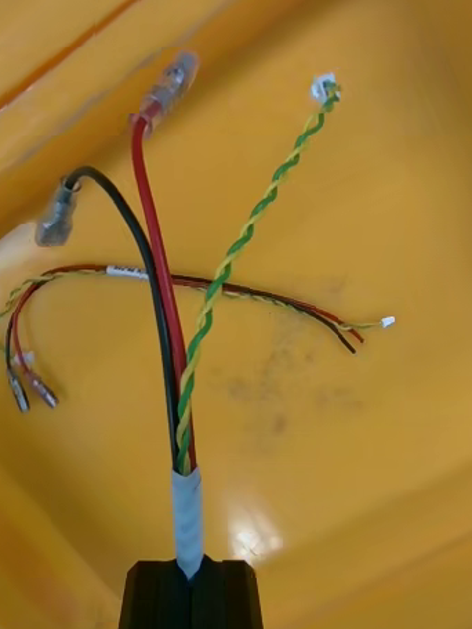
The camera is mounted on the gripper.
The surface at (7, 412): how much farther than the surface at (312, 86)? Answer: 0.042 m.
The surface at (271, 487): how much farther than the surface at (297, 105)? Answer: 0.055 m.
I'd like the distance from the camera to the surface at (169, 154). Answer: Depth: 0.232 m.
Say the depth of the surface at (155, 362). Answer: I'd say 0.260 m.
How far from the camera would you say the surface at (153, 485) is? Answer: I'd estimate 0.281 m.
Distance, the surface at (271, 487) to the surface at (7, 412)? Answer: Roughly 0.140 m in a straight line.
